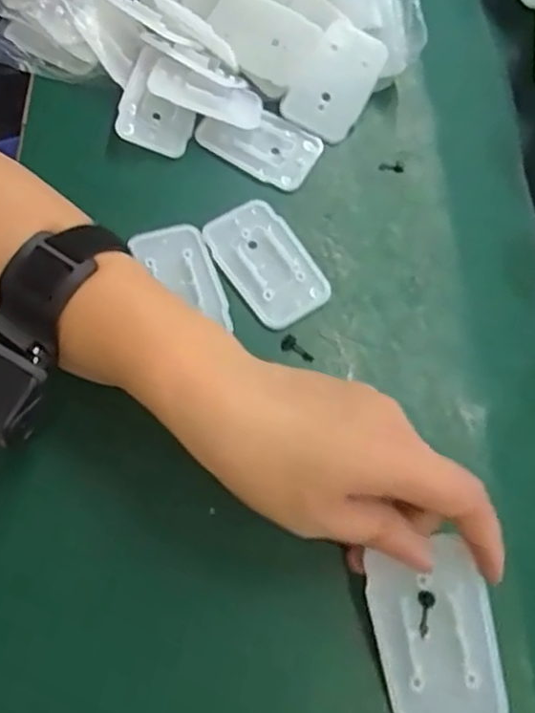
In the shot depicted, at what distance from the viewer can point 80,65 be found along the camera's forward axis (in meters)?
0.37

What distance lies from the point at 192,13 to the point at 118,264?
18.0 cm

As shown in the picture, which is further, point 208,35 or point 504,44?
point 504,44

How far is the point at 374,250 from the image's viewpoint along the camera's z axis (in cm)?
37.8

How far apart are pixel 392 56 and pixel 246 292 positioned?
17.1 centimetres

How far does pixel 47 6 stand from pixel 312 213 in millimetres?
205

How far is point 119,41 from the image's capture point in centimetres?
37.2

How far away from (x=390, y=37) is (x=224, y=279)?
0.18 metres

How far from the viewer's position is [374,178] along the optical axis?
1.282 feet

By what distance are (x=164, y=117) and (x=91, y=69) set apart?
0.06 meters

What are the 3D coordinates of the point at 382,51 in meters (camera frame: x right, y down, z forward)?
(0.070, -0.184, 0.386)

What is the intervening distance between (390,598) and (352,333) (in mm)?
117

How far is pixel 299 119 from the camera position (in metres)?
0.39

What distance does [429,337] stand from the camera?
369 mm

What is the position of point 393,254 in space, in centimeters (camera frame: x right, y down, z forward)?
(6.7, -6.0, 38.0)

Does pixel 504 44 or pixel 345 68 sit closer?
pixel 345 68

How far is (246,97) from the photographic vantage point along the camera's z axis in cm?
38.5

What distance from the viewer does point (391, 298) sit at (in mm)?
370

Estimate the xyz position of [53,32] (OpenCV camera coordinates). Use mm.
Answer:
(-130, -199, 364)

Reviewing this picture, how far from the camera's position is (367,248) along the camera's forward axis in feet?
1.24
